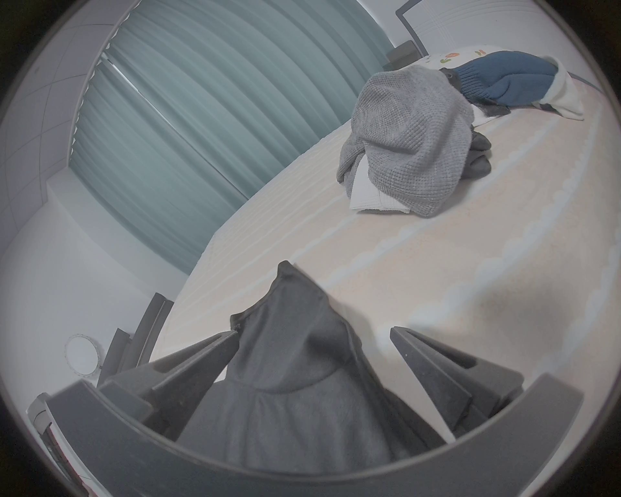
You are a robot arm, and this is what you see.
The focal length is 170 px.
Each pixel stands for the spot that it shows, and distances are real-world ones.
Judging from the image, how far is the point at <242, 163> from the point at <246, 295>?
1367 mm.
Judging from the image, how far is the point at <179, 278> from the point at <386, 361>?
2755 mm.
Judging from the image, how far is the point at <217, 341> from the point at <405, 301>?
128 mm.
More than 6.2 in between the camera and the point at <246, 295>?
Yes.
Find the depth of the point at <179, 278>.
2028 mm.
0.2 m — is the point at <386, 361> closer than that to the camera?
Yes.
